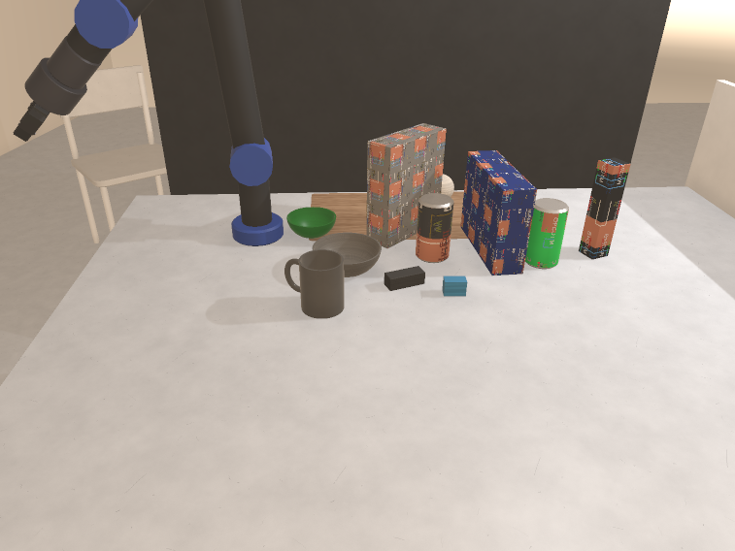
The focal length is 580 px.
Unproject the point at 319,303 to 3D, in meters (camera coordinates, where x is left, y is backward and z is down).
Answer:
(0.077, -0.950, 0.045)

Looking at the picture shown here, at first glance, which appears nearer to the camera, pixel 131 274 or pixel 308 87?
pixel 131 274

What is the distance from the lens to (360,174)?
1776 millimetres

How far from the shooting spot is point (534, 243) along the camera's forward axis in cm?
110.1

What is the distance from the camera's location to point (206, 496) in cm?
65.6

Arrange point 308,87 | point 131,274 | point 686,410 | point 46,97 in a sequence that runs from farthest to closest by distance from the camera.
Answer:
point 308,87 → point 131,274 → point 46,97 → point 686,410

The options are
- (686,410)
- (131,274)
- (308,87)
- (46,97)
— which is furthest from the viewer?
(308,87)

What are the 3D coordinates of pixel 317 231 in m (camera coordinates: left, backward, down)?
(0.103, -1.186, -0.090)

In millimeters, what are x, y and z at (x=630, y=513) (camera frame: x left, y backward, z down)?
(-290, -645, 262)

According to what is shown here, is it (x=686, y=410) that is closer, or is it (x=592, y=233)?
(x=686, y=410)

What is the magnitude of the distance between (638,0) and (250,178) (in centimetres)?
119.9

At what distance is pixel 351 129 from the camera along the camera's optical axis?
1706mm

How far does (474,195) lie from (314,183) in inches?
28.66

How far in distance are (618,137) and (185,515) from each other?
163.6cm

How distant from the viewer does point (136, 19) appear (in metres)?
0.98

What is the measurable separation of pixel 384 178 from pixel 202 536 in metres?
0.72

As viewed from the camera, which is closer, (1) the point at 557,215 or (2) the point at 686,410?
(2) the point at 686,410

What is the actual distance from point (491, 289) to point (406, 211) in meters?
0.25

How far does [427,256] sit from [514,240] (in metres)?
0.17

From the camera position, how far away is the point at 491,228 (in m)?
1.08

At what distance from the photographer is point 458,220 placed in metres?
1.31

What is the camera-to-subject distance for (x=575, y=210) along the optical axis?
53.80 inches

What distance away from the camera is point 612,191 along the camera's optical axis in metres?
1.09
